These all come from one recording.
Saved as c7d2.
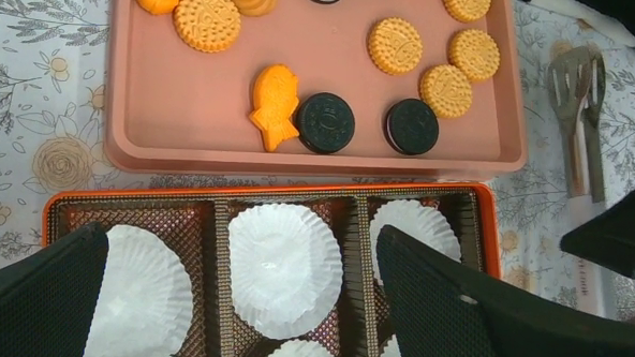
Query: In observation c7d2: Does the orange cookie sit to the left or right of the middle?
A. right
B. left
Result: A.
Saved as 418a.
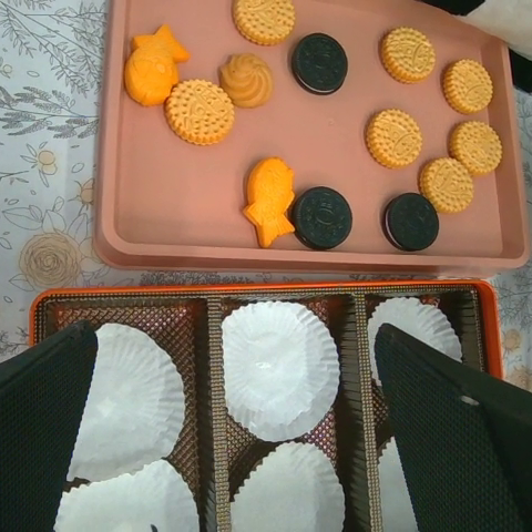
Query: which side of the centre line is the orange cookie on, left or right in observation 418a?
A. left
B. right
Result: B.
